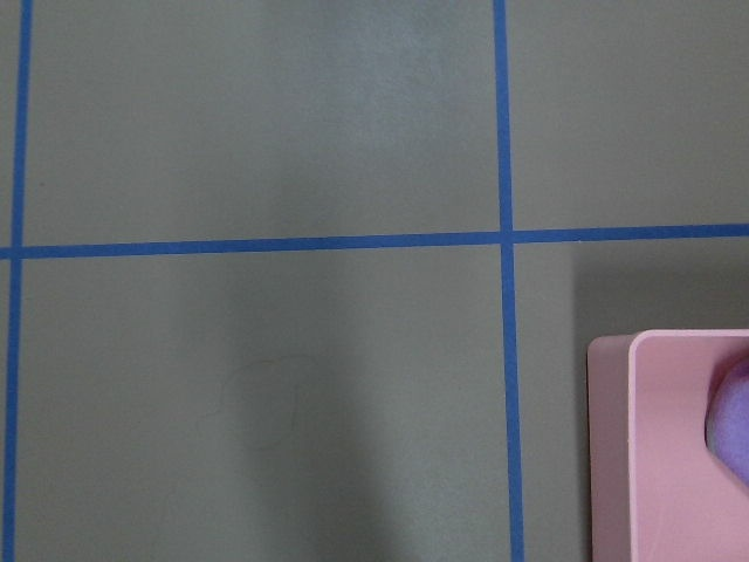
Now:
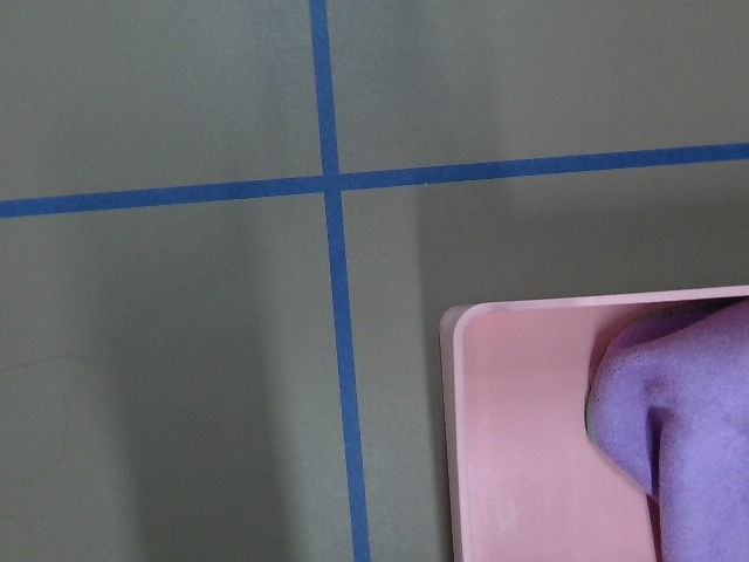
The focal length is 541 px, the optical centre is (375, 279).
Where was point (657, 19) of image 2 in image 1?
out of view
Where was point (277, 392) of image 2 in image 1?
[457, 395]
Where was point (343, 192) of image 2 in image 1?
[515, 245]
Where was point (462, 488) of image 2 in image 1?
[631, 464]
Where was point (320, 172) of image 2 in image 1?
[498, 229]
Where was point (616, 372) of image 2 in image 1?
[734, 395]
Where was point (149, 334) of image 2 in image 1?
[363, 343]
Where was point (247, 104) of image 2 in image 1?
[446, 176]
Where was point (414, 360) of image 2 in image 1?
[566, 377]
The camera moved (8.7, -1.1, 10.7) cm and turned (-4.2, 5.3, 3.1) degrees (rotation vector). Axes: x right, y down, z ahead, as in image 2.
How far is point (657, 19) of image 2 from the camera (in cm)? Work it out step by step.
Match in image 1: out of view, so can't triangulate
Depth ≈ 32.8 cm
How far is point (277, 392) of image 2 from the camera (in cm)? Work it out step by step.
Match in image 1: (457, 395)
Lens distortion: small
Without the rotation = (457, 395) rotated by (4.2, -5.3, -3.1) degrees = (411, 350)
Shift in x = 411 - 277 = 134 px
Pixels from centre = 411 - 375 = 36 px
Depth = (focal length * move right - pixels from centre * move ahead) / shift = (541 * 8.7 - 36 * 10.7) / 134 = (4706.7 - 385.2) / 134 = 4321.5 / 134 = 32.2 cm
